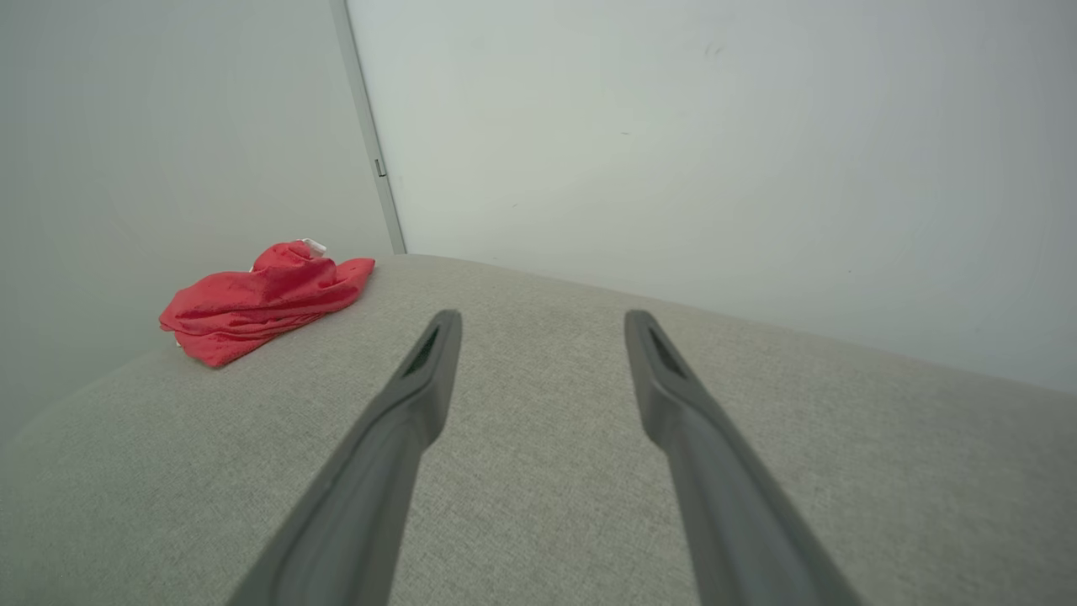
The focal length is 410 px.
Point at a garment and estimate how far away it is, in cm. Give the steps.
Position in the image: (261, 303)
Opposite edges: (254, 266), (285, 332)
Size in the image = sqrt((285 - 254)^2 + (332 - 266)^2) = 73 px
Physical size ≈ 7.3 cm
Depth = focal length * physical size / size in the image = 410 * 7.3 / 73 = 41.0 cm
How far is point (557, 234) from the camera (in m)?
0.69
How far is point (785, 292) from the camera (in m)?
0.52
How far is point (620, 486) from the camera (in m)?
0.23
